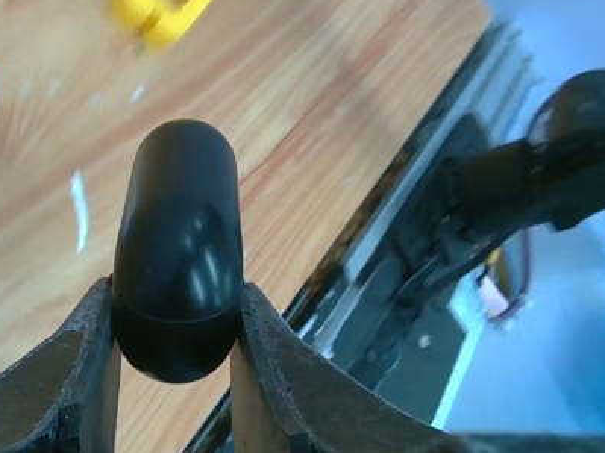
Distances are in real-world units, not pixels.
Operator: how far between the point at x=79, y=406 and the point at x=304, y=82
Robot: It comes to 36 cm.
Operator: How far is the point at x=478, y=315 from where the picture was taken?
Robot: 52 cm from the camera.
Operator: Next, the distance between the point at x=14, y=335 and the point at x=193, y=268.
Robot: Looks like 15 cm.
